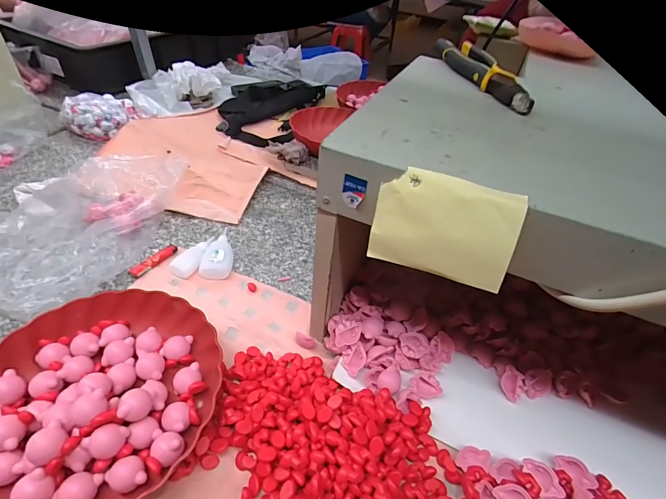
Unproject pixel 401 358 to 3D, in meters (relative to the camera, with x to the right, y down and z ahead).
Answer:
(0.081, 0.128, 0.415)

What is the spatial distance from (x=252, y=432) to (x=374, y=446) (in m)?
0.123

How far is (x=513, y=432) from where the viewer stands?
1.309 ft

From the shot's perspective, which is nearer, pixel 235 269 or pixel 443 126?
pixel 443 126

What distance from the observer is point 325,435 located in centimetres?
34.6

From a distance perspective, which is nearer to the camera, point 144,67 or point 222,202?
point 222,202

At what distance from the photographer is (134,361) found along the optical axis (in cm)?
39.8

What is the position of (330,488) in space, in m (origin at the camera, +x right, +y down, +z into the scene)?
(-0.002, 0.220, 0.322)

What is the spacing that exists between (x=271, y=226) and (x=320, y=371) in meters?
0.294

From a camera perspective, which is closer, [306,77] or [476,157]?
[476,157]

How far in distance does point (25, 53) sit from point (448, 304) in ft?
3.956

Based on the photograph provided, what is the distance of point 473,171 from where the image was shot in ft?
0.856

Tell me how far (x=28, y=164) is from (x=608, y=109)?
100.1cm

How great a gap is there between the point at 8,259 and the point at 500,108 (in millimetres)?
672

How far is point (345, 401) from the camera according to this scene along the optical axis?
37.4 cm

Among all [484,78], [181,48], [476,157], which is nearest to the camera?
[476,157]

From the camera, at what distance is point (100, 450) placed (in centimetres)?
32.0

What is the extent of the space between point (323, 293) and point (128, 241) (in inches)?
14.16

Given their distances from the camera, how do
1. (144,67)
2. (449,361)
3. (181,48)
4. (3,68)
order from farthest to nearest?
1. (181,48)
2. (144,67)
3. (3,68)
4. (449,361)

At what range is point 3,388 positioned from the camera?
356 mm

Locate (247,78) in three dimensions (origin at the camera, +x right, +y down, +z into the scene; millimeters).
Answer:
(-279, -555, 1142)

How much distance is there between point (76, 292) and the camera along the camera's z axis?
1.553ft

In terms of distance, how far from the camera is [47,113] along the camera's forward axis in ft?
2.768
